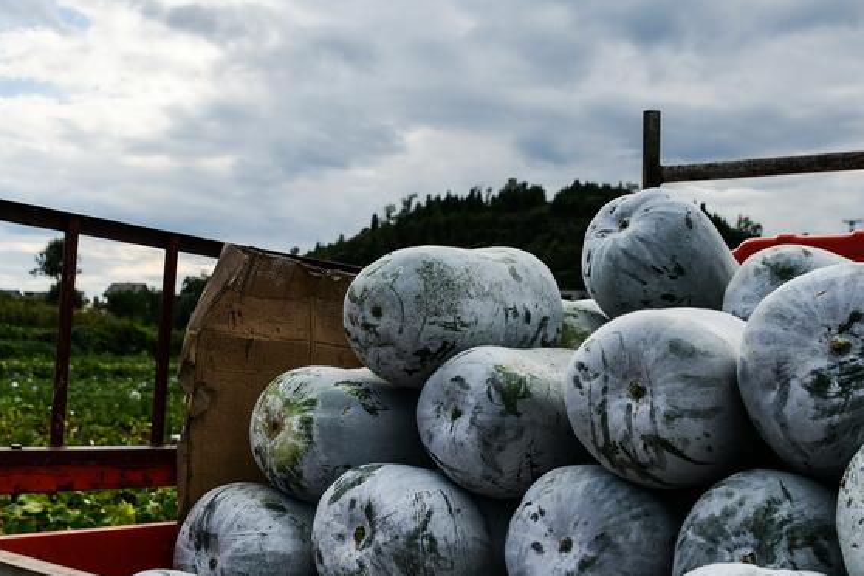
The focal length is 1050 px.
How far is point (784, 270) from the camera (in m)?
2.623
